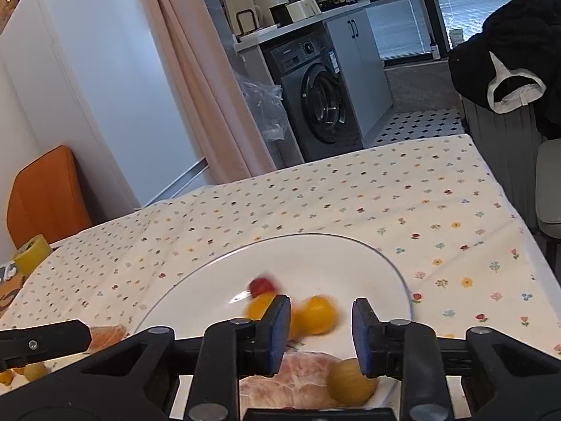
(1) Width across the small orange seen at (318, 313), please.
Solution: approx. 2.6 cm
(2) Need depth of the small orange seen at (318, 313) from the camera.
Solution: approx. 24.4 cm
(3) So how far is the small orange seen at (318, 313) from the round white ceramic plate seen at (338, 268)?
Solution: approx. 4.2 cm
